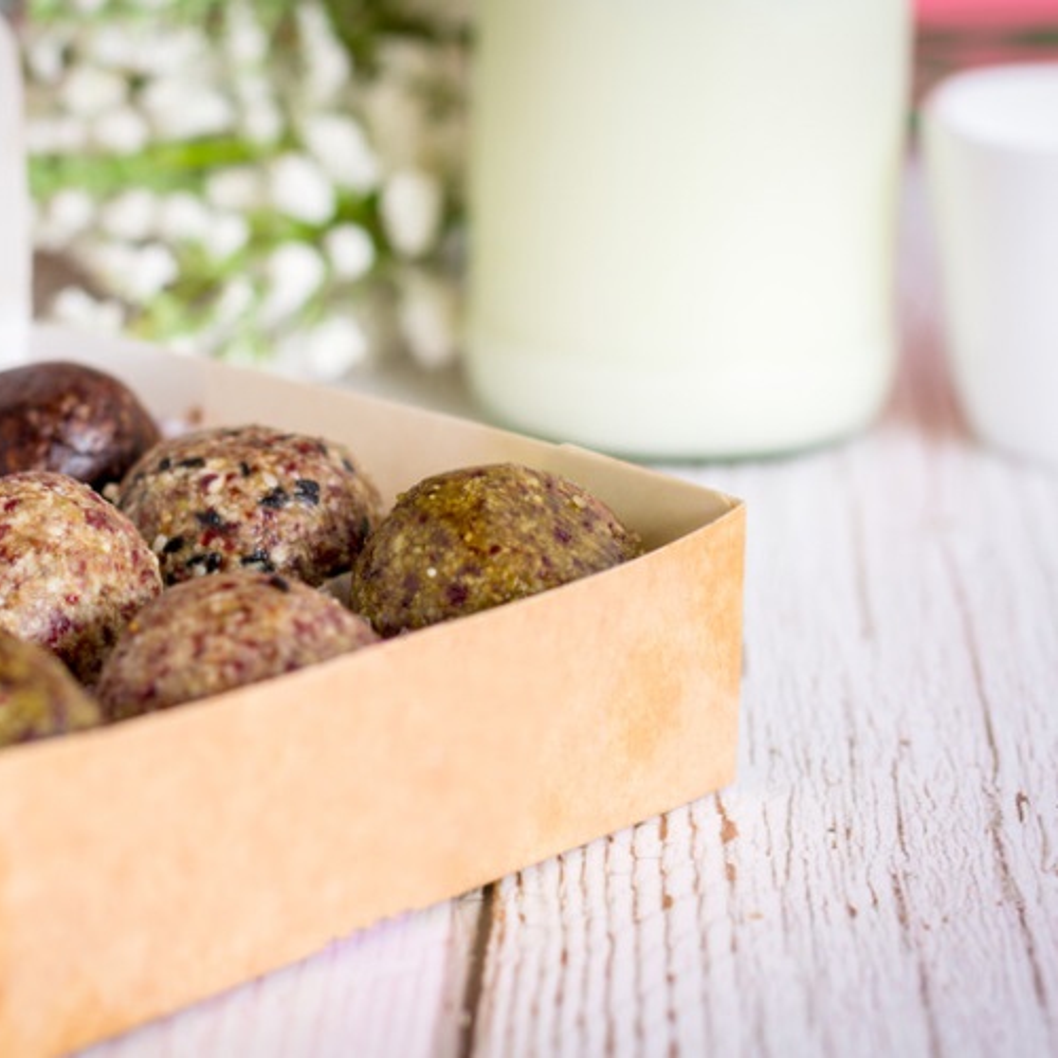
* **width of the white flower at pixel x=428, y=318 in scene (centimeters):** 1.2
* **true length of the white flower at pixel x=428, y=318 (centimeters):** 1.9
* **the white flower at pixel x=428, y=318 camera depth (centimeters):** 61.5
